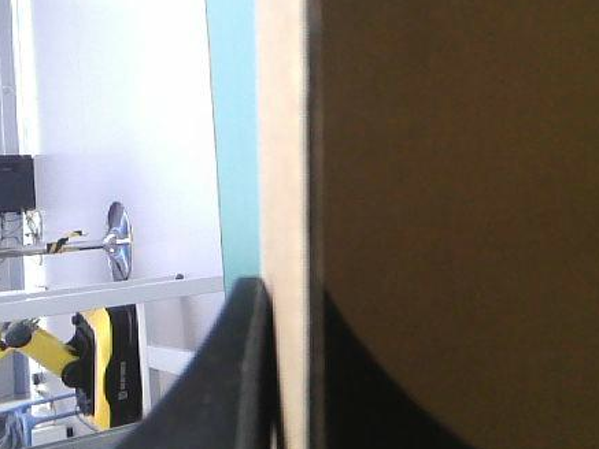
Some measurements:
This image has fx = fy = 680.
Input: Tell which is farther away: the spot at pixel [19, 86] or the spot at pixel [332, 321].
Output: The spot at pixel [19, 86].
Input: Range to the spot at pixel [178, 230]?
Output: 245 centimetres.
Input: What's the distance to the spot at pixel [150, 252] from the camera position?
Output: 269 centimetres.
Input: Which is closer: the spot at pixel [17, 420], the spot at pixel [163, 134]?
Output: The spot at pixel [163, 134].
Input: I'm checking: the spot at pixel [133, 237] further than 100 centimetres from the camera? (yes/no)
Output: Yes.
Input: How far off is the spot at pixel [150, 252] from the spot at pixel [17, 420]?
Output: 117 centimetres.
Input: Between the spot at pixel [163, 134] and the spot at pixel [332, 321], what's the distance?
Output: 250 centimetres.
